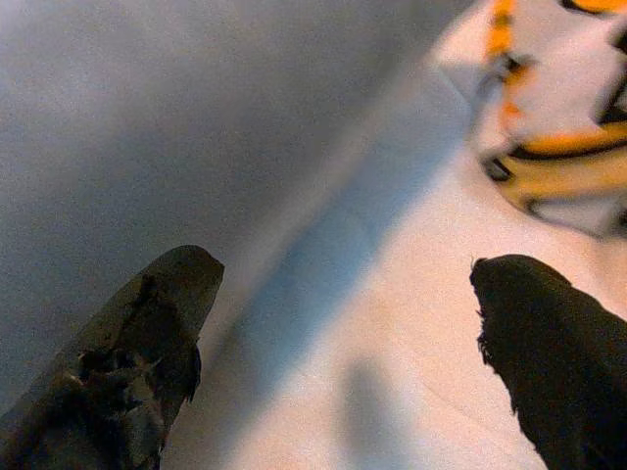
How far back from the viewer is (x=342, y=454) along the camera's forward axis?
18.0 centimetres

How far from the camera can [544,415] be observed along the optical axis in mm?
72

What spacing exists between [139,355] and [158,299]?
0.012 meters

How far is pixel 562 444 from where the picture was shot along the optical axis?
6.7 cm

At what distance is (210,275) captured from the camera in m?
0.096

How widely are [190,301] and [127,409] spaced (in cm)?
2.7

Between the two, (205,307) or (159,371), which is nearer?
(159,371)

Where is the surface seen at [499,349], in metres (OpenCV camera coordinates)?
(0.042, 0.026, 0.089)

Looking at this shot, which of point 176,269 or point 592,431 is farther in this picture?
point 176,269

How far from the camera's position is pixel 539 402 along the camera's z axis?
7.4cm

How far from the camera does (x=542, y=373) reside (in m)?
0.073

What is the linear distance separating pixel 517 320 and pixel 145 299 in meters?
0.075

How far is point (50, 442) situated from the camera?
0.053 metres

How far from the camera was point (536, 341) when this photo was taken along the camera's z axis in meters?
0.076

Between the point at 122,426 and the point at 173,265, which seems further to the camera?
the point at 173,265

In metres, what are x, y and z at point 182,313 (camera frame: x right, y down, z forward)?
(-0.026, 0.016, 0.080)

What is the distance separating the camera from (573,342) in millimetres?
66

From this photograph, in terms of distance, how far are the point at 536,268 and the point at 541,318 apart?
15 millimetres

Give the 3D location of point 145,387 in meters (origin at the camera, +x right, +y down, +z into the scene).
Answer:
(-0.027, 0.025, 0.065)

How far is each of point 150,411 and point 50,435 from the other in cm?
1.5
